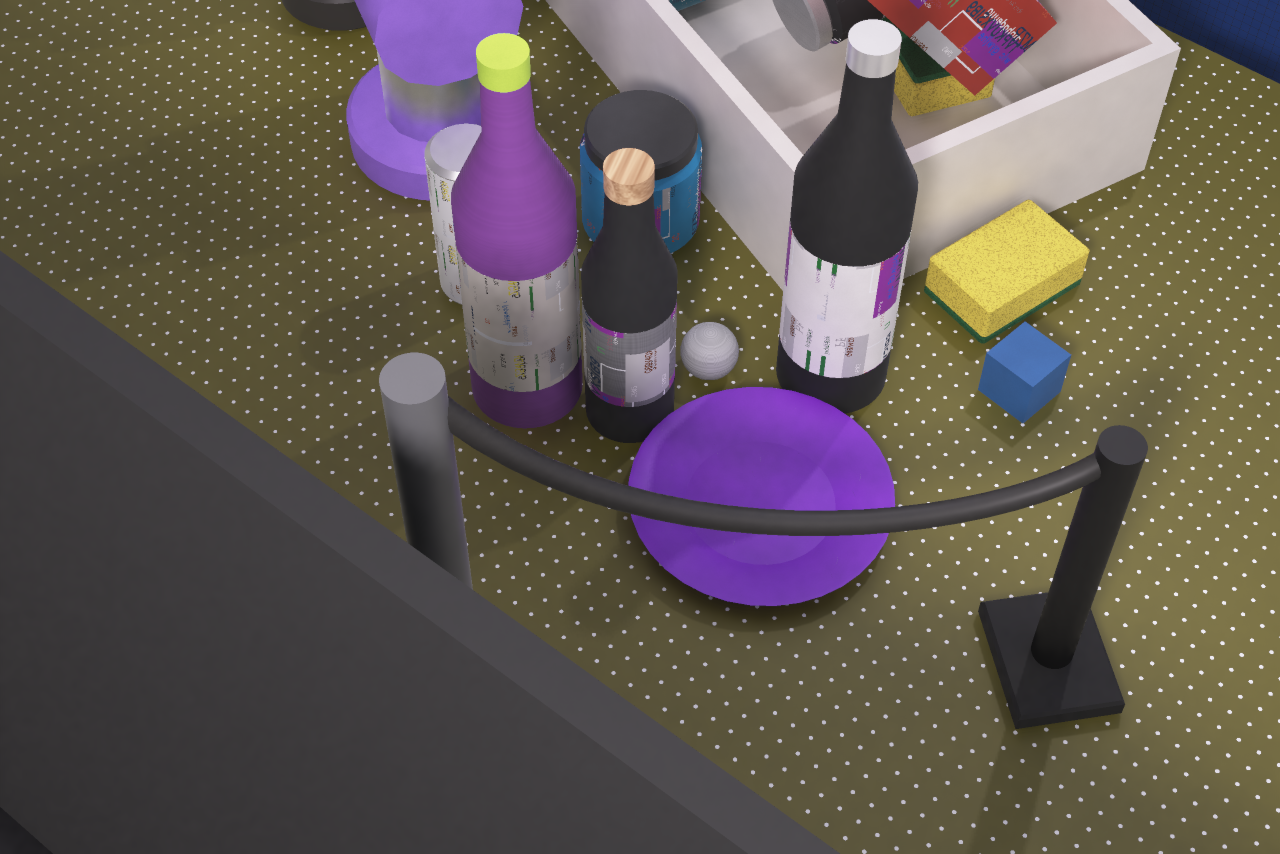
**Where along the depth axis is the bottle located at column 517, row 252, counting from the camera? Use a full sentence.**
The distance between the lens and the bottle located at column 517, row 252 is 114 cm.

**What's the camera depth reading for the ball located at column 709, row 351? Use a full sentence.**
Measured from the camera, the ball located at column 709, row 351 is 128 cm away.

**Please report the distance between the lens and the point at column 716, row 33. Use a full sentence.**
From the lens, the point at column 716, row 33 is about 152 cm away.

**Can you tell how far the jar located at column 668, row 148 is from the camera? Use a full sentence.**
Relative to the camera, the jar located at column 668, row 148 sits at a depth of 131 cm.

